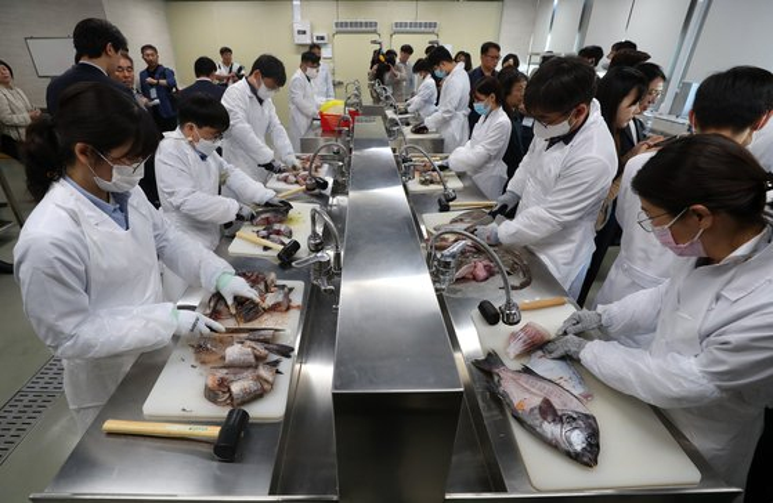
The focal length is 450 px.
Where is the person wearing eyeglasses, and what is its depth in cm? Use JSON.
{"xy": [103, 245], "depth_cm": 119.2}
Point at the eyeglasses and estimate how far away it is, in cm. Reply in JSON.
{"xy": [129, 166], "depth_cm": 120.4}
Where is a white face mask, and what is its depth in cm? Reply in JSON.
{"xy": [120, 176], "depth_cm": 121.1}
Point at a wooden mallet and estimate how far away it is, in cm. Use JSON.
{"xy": [194, 431], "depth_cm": 102.9}
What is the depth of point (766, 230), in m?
1.018
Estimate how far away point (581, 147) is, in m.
1.684
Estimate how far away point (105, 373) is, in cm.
129.4
